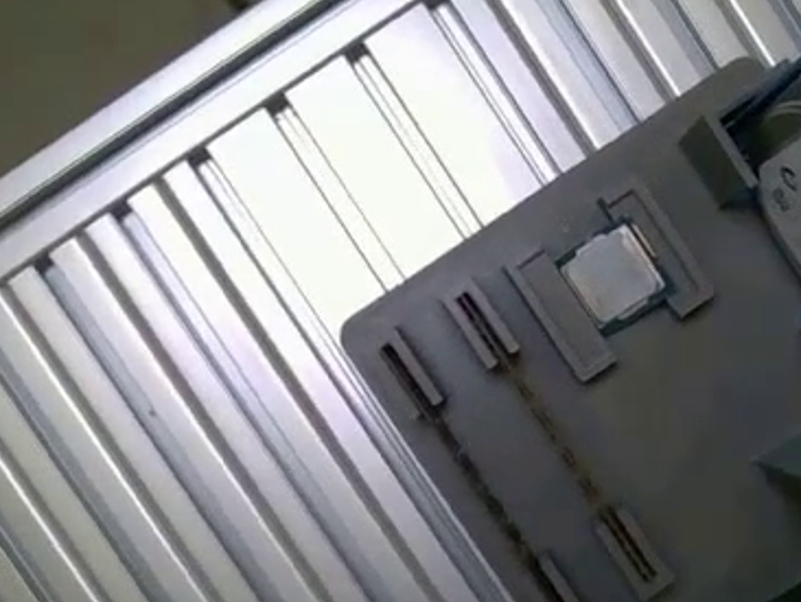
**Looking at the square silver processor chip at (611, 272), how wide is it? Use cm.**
about 3.2 cm

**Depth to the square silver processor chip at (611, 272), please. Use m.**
about 0.343 m

